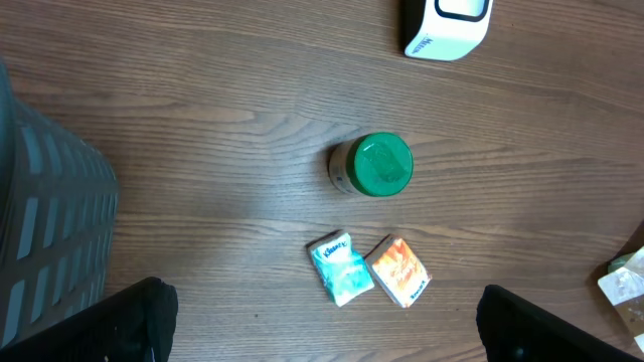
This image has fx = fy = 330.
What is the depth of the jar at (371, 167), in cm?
32.5
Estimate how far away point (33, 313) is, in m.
0.153
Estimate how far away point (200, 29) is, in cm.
36.0
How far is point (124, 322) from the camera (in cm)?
7.5
